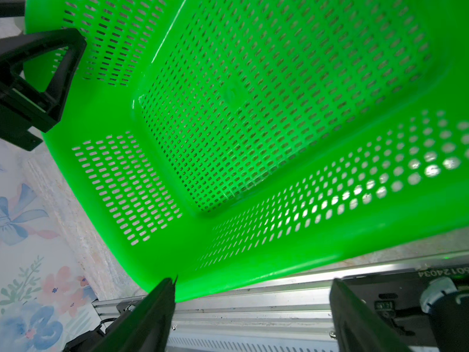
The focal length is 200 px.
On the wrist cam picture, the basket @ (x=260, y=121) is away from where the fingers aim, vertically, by 42 millimeters up.
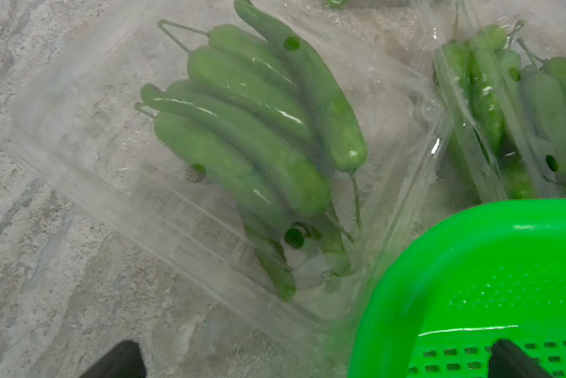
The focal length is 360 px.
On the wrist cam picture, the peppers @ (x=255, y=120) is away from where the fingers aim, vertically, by 16 millimeters up.
